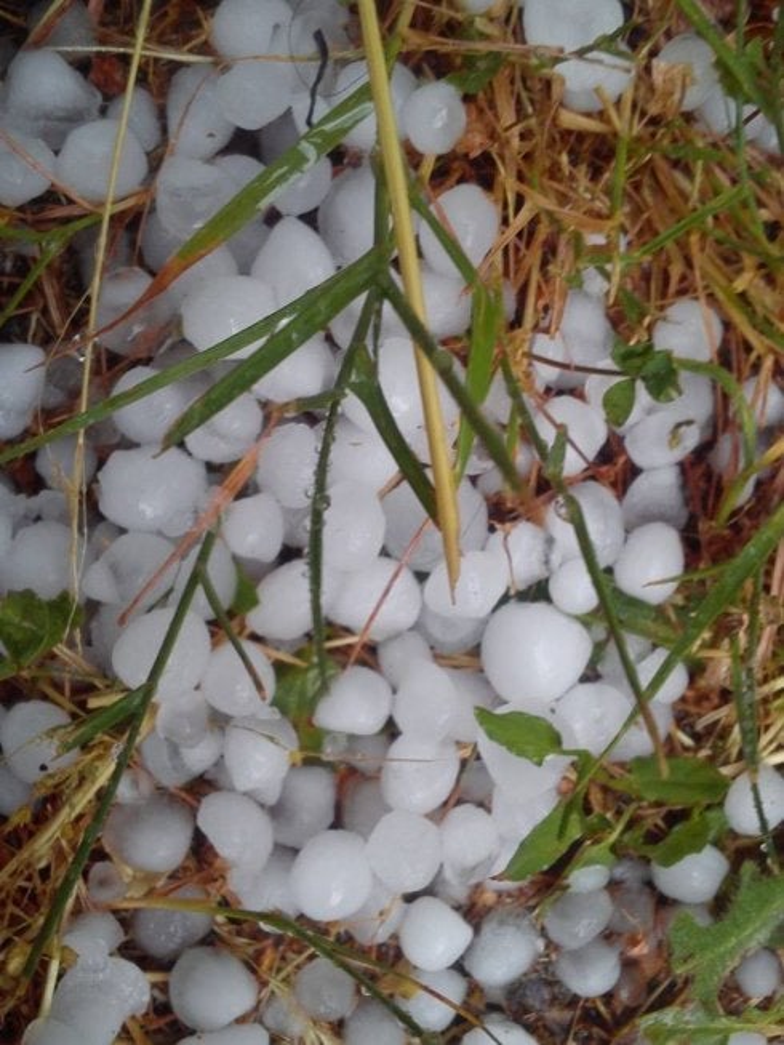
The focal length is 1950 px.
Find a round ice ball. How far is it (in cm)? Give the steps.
Position in the image: (533, 652)
Edges: (482, 650), (589, 653)
Apparent span = sqrt((589 - 482)**2 + (653 - 650)**2) = 107 px
Real span ~ 1.4 cm
Depth = focal length * real span / apparent span = 1950 * 1.4 / 107 = 25.5 cm
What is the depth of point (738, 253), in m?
0.259
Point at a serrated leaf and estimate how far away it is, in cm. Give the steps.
Position in the image: (520, 733)
Edges: (474, 712), (562, 749)
Apparent span = sqrt((562 - 474)**2 + (749 - 712)**2) = 95 px
Real span ~ 1.2 cm
Depth = focal length * real span / apparent span = 1950 * 1.2 / 95 = 24.6 cm
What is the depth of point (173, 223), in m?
0.248
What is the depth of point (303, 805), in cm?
26.0
